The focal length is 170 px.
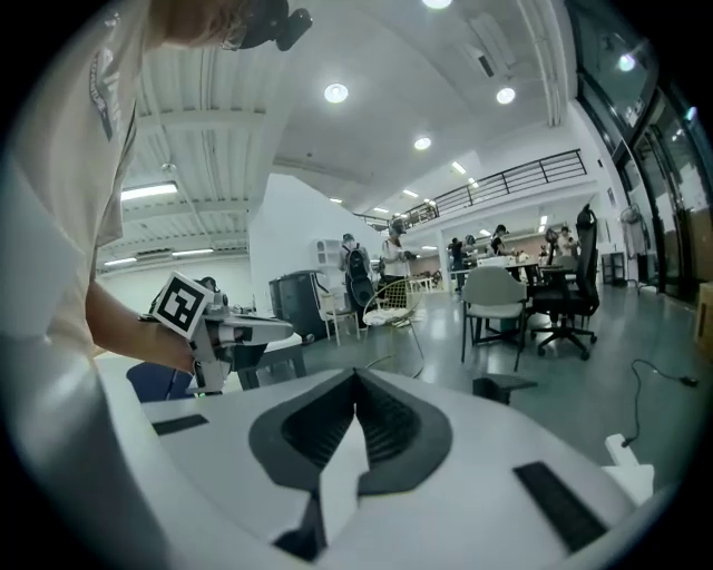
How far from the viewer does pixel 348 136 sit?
434.6cm

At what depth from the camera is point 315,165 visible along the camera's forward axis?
5520mm

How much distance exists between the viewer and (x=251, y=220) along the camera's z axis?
7.778 feet

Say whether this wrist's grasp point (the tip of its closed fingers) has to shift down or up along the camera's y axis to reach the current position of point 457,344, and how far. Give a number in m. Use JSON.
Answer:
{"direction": "down", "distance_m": 0.572}

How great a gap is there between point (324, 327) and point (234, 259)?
4.028 metres

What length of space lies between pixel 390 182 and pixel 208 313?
821.4 cm

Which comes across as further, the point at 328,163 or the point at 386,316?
the point at 328,163

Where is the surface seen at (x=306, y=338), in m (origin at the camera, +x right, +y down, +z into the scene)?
(-0.729, 0.753, 2.261)

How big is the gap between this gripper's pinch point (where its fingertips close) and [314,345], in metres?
2.328

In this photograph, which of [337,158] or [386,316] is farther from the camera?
[337,158]

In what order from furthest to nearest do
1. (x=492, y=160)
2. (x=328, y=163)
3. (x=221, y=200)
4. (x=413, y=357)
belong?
(x=328, y=163), (x=492, y=160), (x=221, y=200), (x=413, y=357)

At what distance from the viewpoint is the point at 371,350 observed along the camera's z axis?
6.122 feet

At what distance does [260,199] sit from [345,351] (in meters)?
2.641

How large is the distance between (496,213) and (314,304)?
550.7 centimetres

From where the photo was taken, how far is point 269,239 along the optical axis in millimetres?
2936

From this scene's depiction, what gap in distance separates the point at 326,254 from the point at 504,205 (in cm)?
522.0

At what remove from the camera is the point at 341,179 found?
6544mm

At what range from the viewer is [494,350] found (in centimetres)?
125.7

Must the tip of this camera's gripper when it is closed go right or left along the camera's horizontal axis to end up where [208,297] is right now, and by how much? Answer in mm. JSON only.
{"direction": "left", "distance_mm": 172}

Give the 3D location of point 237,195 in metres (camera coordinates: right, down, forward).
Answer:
(-2.129, -1.600, 2.382)

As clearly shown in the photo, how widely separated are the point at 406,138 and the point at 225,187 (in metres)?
5.567

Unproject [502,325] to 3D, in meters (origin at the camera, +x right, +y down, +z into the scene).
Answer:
(1.594, 0.440, 1.495)

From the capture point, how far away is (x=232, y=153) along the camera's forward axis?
1.464 metres

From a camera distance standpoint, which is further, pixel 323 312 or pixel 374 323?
pixel 323 312

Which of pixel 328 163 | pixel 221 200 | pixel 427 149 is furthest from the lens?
pixel 328 163

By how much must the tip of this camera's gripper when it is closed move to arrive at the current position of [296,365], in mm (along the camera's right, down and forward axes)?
(-371, 438, 835)

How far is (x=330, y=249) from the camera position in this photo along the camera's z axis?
12.363 feet
